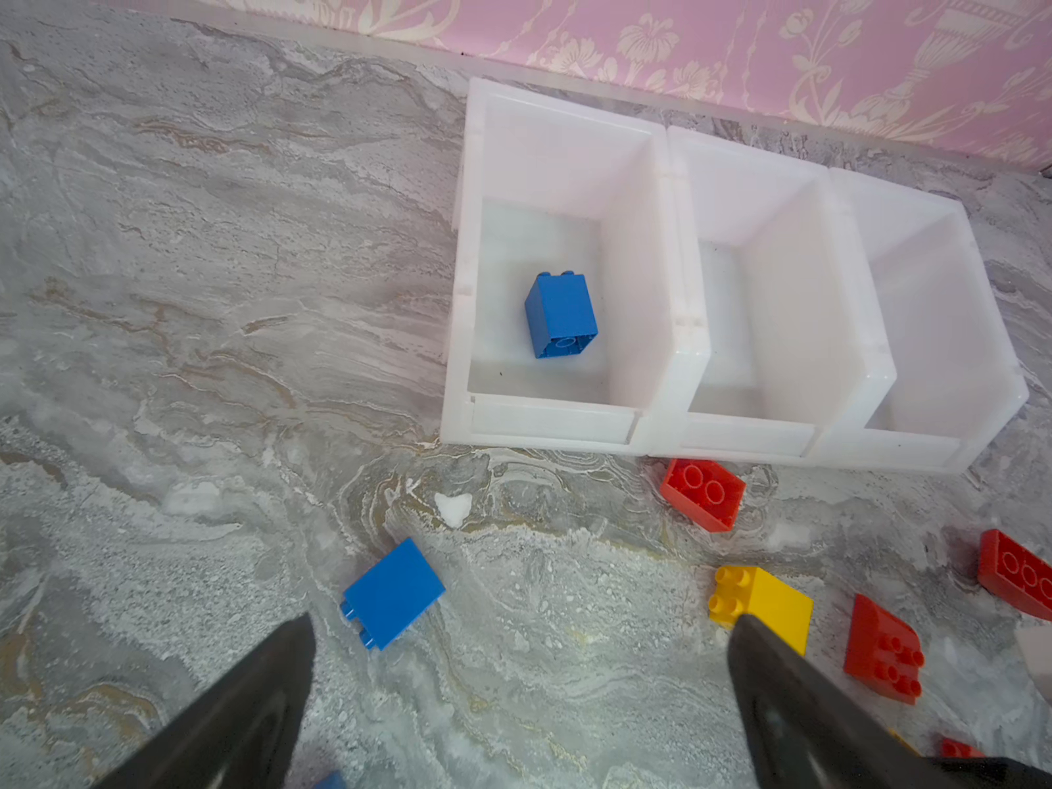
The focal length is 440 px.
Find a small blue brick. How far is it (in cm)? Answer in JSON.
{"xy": [558, 302], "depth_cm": 26.9}
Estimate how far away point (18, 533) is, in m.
0.201
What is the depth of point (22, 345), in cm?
22.3
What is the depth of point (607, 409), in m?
0.244
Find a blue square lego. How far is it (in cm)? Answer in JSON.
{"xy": [396, 590], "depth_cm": 21.8}
